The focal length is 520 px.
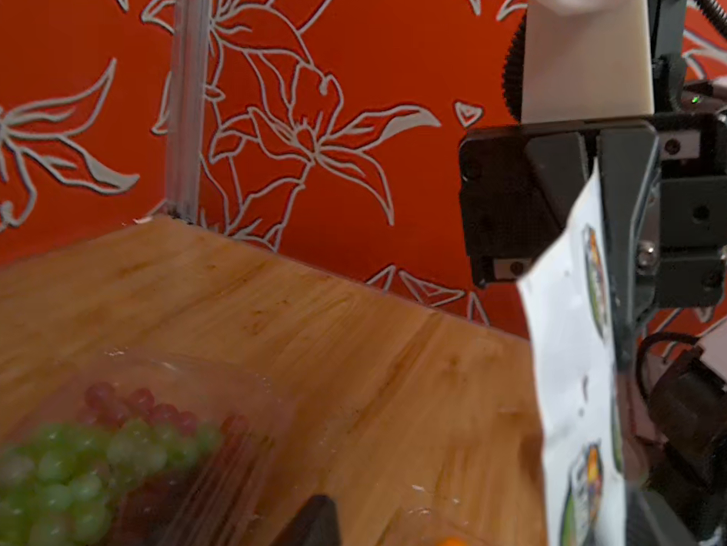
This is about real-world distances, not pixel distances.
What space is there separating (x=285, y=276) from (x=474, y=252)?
577mm

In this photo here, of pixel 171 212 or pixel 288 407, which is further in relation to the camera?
pixel 171 212

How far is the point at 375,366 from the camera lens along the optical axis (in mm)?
604

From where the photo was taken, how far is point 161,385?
440 mm

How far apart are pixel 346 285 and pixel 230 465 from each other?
40.8 cm

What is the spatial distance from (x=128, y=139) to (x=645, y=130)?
0.806 m

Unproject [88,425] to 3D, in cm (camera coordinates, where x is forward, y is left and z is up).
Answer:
(39.5, 17.2, -9.0)

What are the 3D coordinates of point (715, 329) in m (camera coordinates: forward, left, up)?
(0.395, -0.299, -0.047)

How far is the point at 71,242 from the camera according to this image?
31.50 inches

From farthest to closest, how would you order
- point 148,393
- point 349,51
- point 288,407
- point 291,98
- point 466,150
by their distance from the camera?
point 291,98 → point 349,51 → point 288,407 → point 148,393 → point 466,150

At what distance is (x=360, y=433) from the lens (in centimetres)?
50.9

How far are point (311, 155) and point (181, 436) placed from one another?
1.727 feet

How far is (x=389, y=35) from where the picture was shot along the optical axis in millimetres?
729

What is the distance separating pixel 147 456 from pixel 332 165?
1.762 ft

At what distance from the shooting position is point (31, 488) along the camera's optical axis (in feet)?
1.097

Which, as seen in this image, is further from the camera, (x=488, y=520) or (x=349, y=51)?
(x=349, y=51)

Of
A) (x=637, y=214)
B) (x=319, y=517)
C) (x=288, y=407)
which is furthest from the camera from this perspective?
(x=288, y=407)

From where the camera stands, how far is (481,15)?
667mm

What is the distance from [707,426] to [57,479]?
436 mm

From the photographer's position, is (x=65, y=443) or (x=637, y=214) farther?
(x=65, y=443)

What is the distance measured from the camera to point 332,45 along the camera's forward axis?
0.768 metres

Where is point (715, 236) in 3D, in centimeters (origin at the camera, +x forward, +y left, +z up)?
(17.0, -13.1, 1.2)

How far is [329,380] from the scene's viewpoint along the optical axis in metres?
0.574
